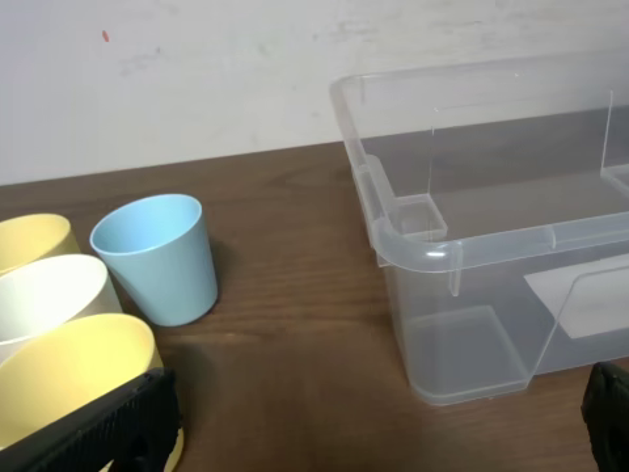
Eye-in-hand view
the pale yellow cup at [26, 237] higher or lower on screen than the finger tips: higher
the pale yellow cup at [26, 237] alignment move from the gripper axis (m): left 0.26, down 0.07
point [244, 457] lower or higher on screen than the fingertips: lower
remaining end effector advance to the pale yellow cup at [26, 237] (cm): 22
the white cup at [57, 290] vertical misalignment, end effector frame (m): down 0.08
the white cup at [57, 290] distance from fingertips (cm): 28
